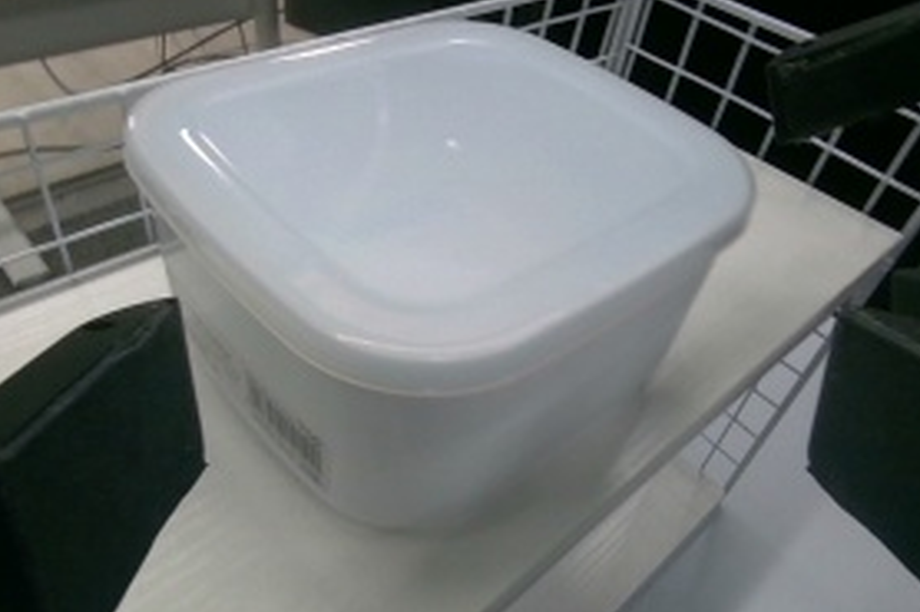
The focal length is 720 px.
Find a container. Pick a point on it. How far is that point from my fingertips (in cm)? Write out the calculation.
Where the fingertips would meet: pixel (521, 367), depth: about 11.2 cm
Container: pixel (448, 213), depth: about 15.4 cm
Forward = object depth - fingertip depth = 15.4 - 11.2 = 4.2 cm
Right of the fingertips: about -1.2 cm
Down from the fingertips: about -3.2 cm
Distance = sqrt(forward^2 + right^2 + down^2) = sqrt(4.2^2 + (-1.2)^2 + (-3.2)^2) = 5.4 cm
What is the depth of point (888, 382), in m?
0.08
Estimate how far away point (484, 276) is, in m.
0.14
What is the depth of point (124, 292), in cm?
21.3
